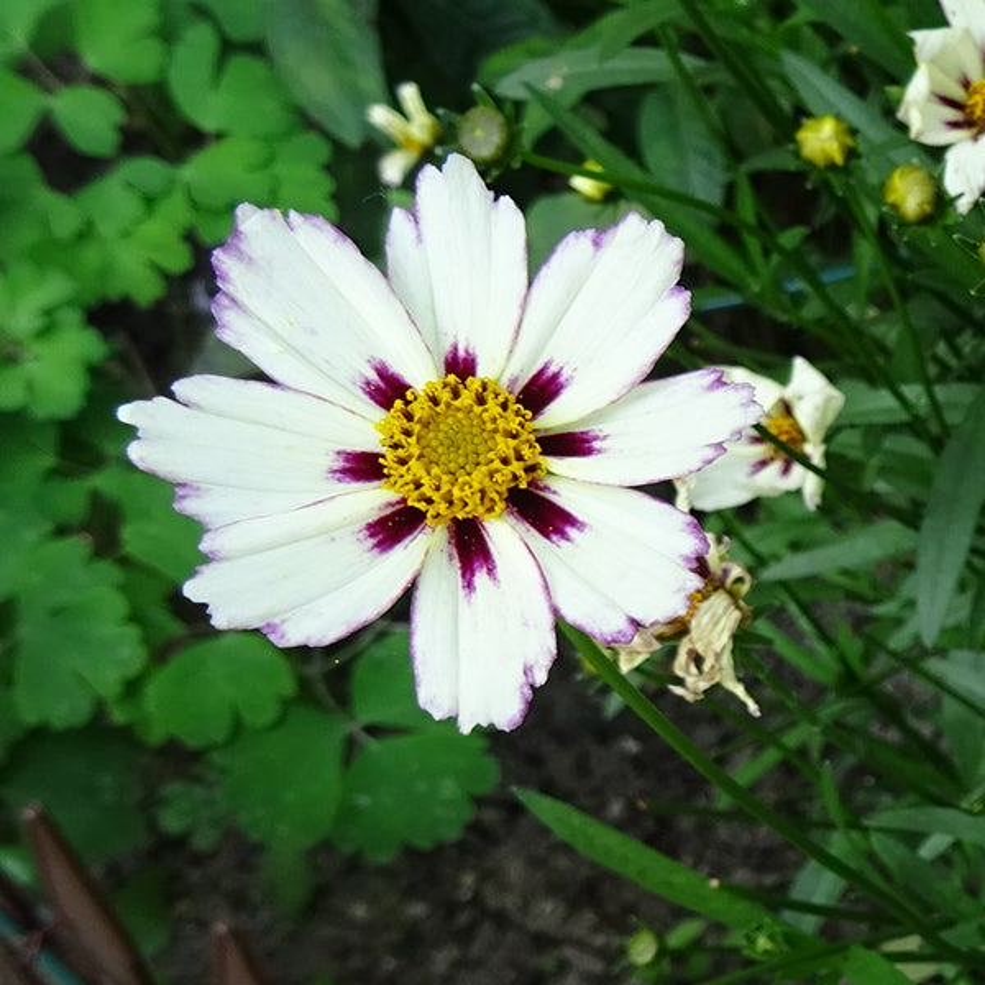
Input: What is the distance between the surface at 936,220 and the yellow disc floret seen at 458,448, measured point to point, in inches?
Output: About 2.0 in.
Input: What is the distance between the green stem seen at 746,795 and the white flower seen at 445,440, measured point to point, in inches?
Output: About 1.5 in.
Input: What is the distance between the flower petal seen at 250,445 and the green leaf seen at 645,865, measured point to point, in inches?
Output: About 2.3 in.
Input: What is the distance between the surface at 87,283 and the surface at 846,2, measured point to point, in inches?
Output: About 4.7 in.
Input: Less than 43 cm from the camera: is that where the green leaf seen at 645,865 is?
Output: Yes.
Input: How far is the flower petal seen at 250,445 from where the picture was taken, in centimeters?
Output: About 17.3 cm.
